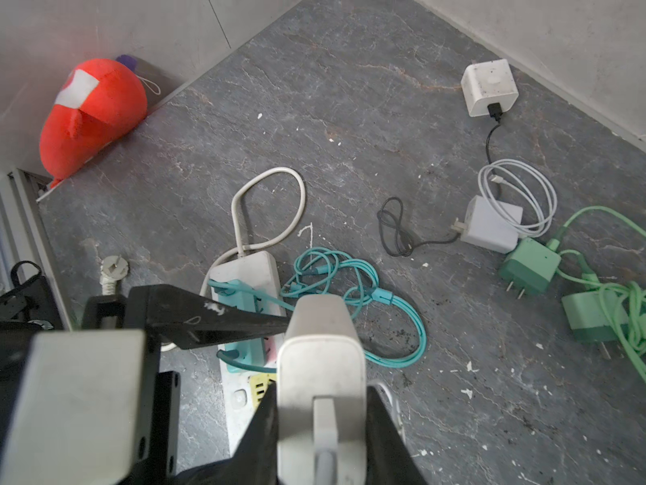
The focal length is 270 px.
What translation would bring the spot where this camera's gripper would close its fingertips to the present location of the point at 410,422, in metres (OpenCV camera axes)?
(0.092, 0.126, 0.189)

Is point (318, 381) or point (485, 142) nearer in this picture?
point (318, 381)

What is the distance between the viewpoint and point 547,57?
38.1 cm

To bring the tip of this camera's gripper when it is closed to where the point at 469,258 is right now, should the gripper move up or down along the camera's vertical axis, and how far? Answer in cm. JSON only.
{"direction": "up", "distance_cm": 3.3}

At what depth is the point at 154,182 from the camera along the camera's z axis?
1.420 feet

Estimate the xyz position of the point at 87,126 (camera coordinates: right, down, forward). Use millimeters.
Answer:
(-360, -167, 419)

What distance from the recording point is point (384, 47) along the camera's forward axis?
1.453ft

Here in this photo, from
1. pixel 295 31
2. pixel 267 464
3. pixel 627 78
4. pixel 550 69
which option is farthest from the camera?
pixel 295 31

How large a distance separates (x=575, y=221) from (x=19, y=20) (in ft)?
2.514

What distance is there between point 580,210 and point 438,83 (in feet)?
0.813

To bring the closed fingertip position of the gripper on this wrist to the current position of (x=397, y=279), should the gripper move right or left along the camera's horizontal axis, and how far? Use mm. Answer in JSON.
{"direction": "right", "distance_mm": 91}

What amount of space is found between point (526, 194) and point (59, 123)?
658mm

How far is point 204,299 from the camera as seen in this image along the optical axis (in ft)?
0.493

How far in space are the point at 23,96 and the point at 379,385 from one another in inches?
25.97

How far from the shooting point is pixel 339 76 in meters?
0.439

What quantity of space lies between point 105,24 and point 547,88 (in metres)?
0.672

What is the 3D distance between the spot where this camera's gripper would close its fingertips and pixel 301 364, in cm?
2.5

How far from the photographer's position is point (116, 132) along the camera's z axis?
1.484 ft

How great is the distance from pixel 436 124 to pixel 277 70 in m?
0.278

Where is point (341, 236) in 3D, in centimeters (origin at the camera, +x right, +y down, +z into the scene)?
(2.4, -0.8, 35.7)

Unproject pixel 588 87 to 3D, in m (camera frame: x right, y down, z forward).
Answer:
(0.362, -0.197, 0.364)

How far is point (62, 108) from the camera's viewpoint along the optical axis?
406mm

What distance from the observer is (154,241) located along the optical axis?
1.311 feet

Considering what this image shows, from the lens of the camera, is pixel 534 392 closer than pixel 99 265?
Yes

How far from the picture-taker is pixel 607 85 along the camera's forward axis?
0.347m

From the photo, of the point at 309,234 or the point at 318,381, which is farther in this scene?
the point at 309,234

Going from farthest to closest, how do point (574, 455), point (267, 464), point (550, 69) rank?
point (550, 69) > point (574, 455) > point (267, 464)
